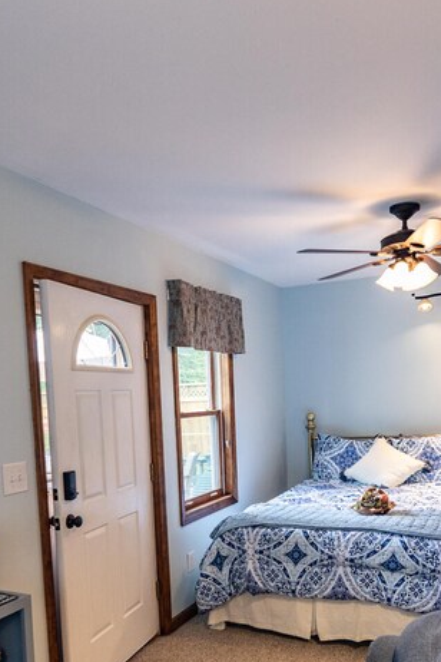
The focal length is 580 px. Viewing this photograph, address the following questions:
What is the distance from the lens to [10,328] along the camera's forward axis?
2707 millimetres

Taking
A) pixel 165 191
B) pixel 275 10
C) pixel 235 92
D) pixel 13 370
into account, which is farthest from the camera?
pixel 165 191

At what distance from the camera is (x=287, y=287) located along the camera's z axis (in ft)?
19.0

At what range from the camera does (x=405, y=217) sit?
135 inches

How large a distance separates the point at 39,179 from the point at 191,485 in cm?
224

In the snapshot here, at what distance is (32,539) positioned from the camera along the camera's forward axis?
2.61 metres

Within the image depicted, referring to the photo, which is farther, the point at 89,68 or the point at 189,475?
the point at 189,475

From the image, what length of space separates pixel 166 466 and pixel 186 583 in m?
0.87

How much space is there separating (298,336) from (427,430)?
5.06 ft

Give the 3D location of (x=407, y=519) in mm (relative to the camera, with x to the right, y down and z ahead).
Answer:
(1158, 1175, 3329)

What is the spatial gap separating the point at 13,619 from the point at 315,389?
392 cm

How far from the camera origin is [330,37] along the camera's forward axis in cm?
190

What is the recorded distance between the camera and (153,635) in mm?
3353

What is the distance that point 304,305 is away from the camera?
18.8ft

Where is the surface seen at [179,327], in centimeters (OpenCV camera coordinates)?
(-25, 2, 382)

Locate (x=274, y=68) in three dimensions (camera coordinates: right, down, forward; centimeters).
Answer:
(18, -82, 206)

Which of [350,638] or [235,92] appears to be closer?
[235,92]

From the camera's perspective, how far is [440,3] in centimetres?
173

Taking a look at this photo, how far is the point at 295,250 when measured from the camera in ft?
14.3

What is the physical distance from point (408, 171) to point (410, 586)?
7.15ft

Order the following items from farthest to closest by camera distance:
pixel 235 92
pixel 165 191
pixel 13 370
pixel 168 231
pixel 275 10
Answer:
pixel 168 231
pixel 165 191
pixel 13 370
pixel 235 92
pixel 275 10

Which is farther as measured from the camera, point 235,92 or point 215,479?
point 215,479

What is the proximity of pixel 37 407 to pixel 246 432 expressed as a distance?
2.41m
